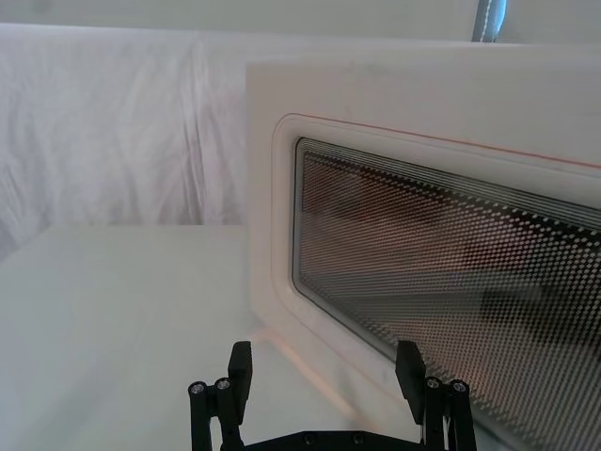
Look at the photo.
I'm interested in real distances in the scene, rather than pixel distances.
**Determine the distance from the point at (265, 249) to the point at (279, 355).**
10.3 cm

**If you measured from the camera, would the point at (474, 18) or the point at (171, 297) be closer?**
the point at (171, 297)

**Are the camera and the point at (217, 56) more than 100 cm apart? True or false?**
false

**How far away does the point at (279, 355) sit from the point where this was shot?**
34.7 cm

